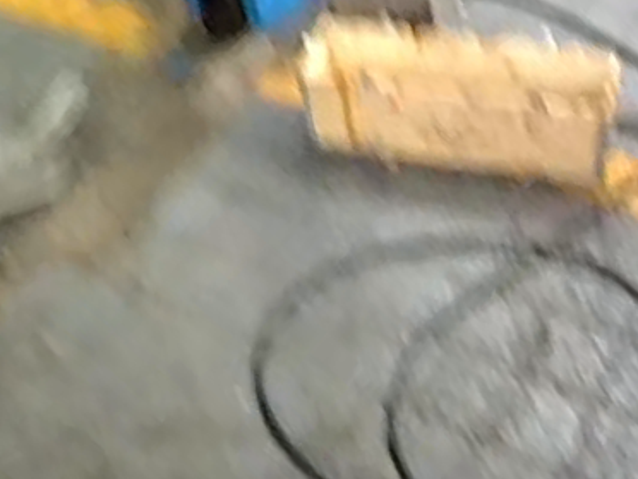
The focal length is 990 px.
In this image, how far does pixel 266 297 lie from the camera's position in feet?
6.684

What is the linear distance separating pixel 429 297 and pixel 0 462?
0.844 metres

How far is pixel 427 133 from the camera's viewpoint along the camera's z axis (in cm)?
210.3

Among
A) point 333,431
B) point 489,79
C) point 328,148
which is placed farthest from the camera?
point 328,148

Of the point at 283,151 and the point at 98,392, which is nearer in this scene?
the point at 98,392

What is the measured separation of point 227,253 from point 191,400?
34.8 cm

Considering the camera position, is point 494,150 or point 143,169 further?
point 143,169

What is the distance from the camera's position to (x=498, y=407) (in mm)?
1796

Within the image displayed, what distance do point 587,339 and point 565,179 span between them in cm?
35.8

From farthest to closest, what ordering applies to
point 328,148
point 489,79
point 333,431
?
1. point 328,148
2. point 489,79
3. point 333,431

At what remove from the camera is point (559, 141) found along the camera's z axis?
199.3 centimetres

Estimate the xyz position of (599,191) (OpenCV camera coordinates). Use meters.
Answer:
(0.590, -0.101, 2.029)

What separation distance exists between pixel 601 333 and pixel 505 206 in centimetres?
35.9

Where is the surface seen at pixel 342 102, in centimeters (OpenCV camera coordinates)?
(5.0, -29.3, 211.1)

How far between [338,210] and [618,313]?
0.647 metres

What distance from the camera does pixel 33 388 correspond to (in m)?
2.003

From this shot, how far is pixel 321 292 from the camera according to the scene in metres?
2.030

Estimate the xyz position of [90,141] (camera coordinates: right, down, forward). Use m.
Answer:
(-0.524, -0.228, 2.371)

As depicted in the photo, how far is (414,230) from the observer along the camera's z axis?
2082mm

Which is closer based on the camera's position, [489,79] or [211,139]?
[489,79]

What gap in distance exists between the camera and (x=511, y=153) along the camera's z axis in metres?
2.048

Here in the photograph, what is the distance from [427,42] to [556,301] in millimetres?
642

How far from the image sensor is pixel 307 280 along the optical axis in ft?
6.730
